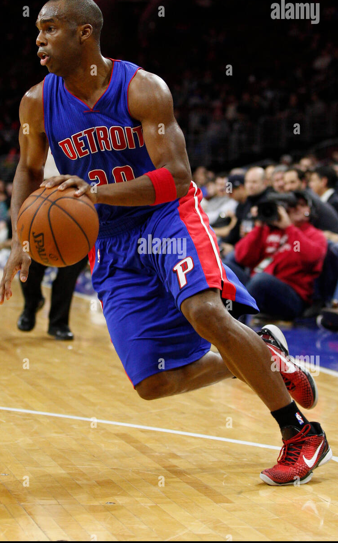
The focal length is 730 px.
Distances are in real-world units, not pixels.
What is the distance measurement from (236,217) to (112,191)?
18.4 ft

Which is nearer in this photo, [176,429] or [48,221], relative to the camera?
[48,221]

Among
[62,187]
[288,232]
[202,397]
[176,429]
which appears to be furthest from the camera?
[288,232]

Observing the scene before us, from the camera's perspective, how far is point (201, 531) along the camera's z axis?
2.51m

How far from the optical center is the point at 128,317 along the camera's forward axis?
3263 mm

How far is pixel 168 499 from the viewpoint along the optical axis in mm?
2856

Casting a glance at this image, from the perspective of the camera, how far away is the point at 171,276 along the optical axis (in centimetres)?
303

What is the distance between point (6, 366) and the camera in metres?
5.25

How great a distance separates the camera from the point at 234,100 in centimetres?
1765

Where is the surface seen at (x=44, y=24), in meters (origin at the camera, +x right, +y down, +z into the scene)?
(-0.52, -1.03, 3.03)

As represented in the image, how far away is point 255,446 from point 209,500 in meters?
0.77

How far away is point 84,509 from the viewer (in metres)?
2.72

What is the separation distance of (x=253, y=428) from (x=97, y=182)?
1554mm

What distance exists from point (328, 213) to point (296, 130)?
4.91 meters

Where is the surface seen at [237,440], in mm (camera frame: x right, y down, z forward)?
(344, 845, 3660)

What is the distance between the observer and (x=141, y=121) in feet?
10.3

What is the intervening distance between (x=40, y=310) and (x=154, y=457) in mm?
3765

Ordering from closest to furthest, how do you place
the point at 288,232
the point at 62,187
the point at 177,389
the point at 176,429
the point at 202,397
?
the point at 62,187 → the point at 177,389 → the point at 176,429 → the point at 202,397 → the point at 288,232

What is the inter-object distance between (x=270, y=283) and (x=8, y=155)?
11.6 meters

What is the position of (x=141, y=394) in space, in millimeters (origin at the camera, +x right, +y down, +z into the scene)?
(-123, 542, 3211)

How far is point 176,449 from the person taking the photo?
3.54 m

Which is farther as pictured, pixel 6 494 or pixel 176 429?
pixel 176 429
